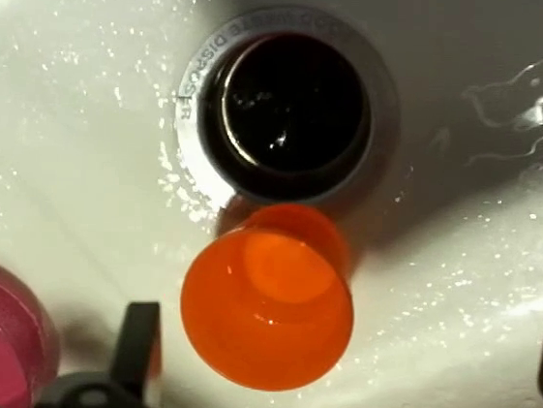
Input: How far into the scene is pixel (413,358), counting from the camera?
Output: Roughly 387 millimeters
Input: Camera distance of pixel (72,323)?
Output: Roughly 422 millimeters
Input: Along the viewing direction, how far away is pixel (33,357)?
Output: Roughly 400 millimeters
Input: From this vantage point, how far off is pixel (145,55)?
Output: Roughly 366 millimeters
